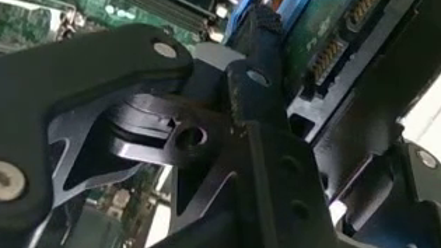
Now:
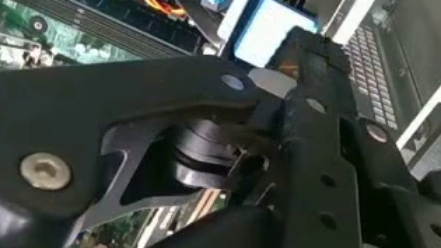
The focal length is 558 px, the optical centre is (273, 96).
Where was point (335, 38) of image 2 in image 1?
out of view
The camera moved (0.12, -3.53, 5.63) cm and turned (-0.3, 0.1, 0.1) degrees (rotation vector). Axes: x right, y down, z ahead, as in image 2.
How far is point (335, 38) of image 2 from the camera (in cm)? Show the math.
Same point in image 1: out of view, so can't triangulate
Estimated depth ~ 20.4 cm
